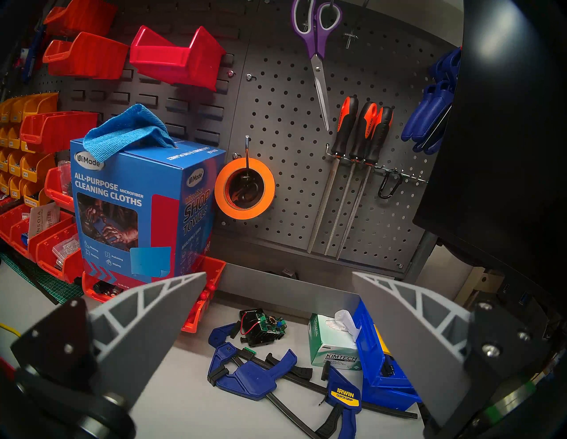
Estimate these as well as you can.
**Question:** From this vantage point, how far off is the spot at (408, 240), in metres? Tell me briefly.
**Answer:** Seen from the camera, the spot at (408, 240) lies at a depth of 0.468m.

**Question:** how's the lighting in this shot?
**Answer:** it's a bit dim and uneven, with dark corners, but most things are still easy to make out.

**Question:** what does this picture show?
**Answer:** a robot gripper's view of a cluttered workbench with clamps, storage bins, a box of cleaning cloths and tools hanging on a pegboard.

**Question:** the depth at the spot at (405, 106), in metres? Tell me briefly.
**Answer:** Seen from the camera, the spot at (405, 106) lies at a depth of 0.380m.

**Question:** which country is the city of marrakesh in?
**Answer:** morocco

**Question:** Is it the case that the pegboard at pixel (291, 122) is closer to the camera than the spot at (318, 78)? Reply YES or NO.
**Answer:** NO.

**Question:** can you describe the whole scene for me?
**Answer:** it's a workbench with a grey pegboard behind it, where scissors, a roll of orange tape and some long tools with red and black handles are hanging. red and orange bins line the left side, next to a blue box of cleaning cloths with a blue cloth on top. blue and black clamps, a small green and white box and a blue bin sit on the pale surface, with the gripper's two fingers reaching in from the sides.

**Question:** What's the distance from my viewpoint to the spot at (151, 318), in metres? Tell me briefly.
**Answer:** Seen from the camera, the spot at (151, 318) lies at a depth of 0.069m.

